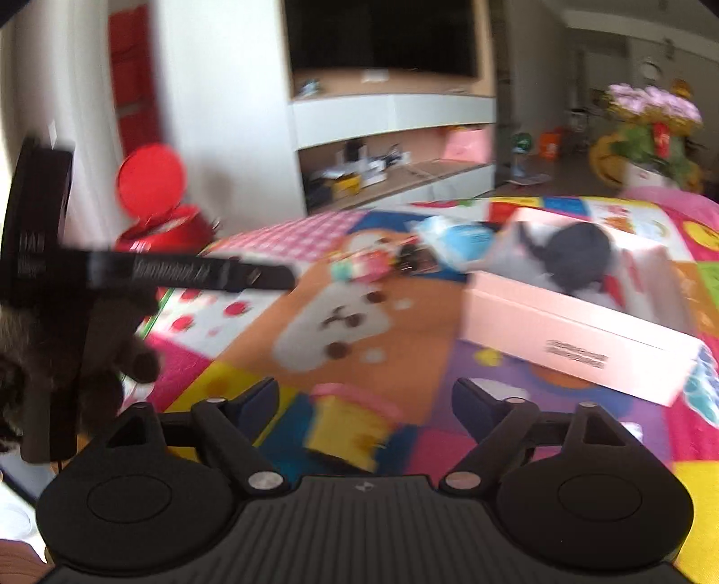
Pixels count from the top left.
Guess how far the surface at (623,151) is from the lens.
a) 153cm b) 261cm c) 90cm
c)

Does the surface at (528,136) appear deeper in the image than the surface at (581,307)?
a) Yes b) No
a)

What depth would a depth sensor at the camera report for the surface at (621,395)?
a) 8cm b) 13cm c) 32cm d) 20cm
d)

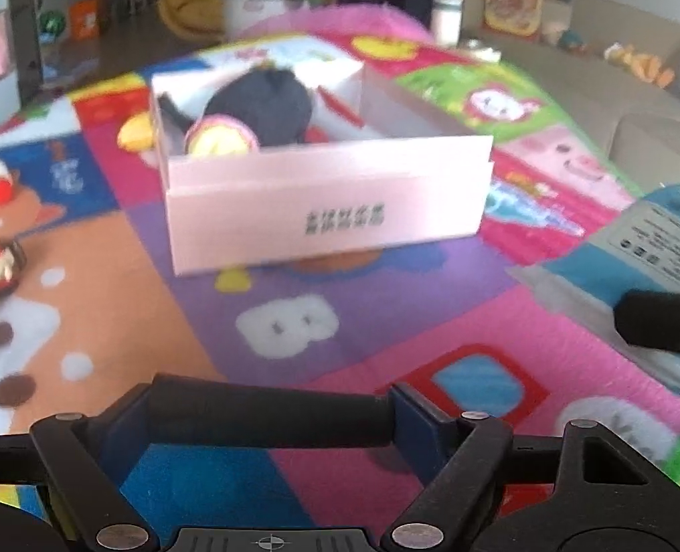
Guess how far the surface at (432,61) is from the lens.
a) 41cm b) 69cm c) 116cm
b)

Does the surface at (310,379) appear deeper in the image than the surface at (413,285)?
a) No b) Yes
a)

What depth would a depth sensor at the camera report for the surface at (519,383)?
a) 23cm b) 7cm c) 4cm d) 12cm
a)

